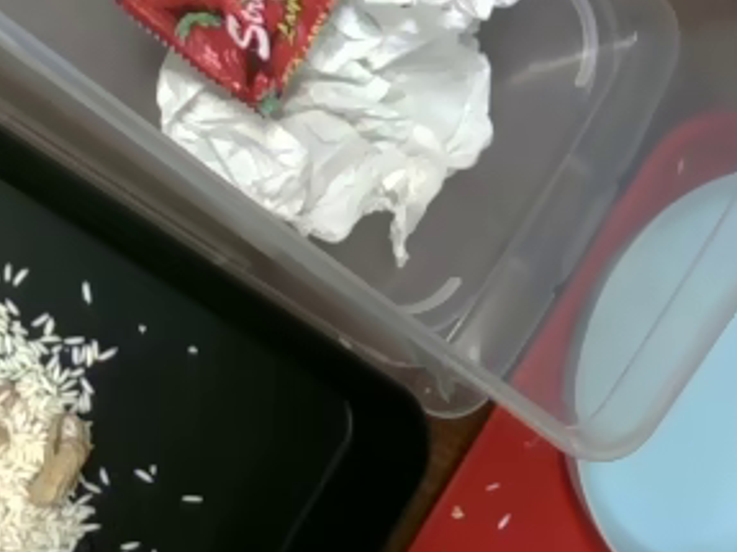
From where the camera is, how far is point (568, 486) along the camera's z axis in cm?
35.6

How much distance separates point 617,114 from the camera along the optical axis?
349 mm

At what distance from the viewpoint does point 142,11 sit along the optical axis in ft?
0.777

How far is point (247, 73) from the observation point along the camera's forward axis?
24.9 centimetres

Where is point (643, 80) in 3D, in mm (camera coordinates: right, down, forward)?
(105, -76, 351)

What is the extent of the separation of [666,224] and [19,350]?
209 mm

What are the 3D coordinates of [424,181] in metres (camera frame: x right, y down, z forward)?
(0.018, -0.032, 0.297)

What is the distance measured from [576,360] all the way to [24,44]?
0.179 meters

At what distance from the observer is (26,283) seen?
0.257 m

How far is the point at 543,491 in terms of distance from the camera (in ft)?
1.150

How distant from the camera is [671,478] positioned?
37.7cm

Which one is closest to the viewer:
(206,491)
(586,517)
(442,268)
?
(206,491)

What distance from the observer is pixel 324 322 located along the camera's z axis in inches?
11.85

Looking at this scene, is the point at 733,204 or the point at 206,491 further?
the point at 206,491

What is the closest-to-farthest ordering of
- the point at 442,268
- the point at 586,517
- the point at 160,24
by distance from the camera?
1. the point at 160,24
2. the point at 442,268
3. the point at 586,517

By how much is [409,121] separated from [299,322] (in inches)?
3.16

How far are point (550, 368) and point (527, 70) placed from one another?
12.1cm

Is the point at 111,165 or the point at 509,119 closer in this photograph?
the point at 111,165

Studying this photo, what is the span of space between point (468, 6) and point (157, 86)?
0.342 ft

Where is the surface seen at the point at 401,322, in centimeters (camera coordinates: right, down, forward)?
(0.7, 1.1, 20.6)

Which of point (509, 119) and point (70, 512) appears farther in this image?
point (509, 119)

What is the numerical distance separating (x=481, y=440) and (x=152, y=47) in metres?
0.191

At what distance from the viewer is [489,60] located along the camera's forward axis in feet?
1.059
